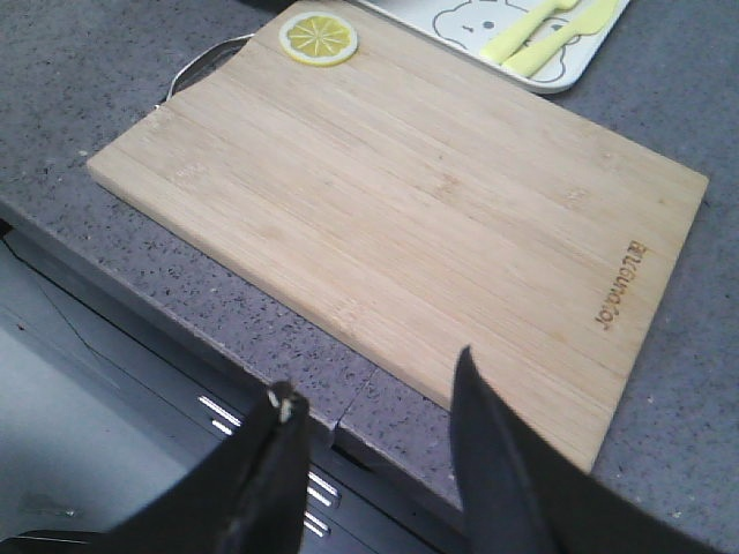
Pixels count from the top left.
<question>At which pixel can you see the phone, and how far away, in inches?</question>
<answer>phone not found</answer>
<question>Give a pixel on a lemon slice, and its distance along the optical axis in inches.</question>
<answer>x=320, y=38, 16.6in</answer>
